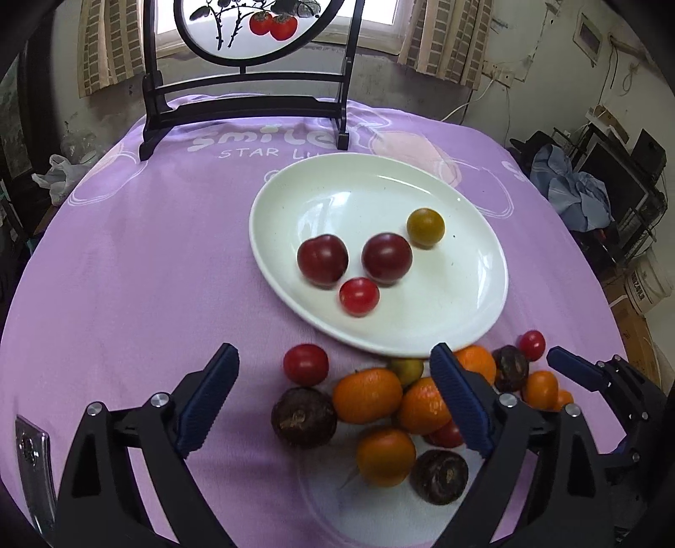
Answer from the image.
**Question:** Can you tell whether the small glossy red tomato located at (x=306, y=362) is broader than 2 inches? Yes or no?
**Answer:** no

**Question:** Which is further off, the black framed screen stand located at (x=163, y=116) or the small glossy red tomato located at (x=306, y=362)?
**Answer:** the black framed screen stand

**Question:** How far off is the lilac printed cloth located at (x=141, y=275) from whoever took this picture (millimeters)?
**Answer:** 199 millimeters

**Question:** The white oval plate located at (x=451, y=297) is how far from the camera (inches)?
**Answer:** 8.9 inches

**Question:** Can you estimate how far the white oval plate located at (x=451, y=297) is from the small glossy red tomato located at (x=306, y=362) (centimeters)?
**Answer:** 14.9 centimeters

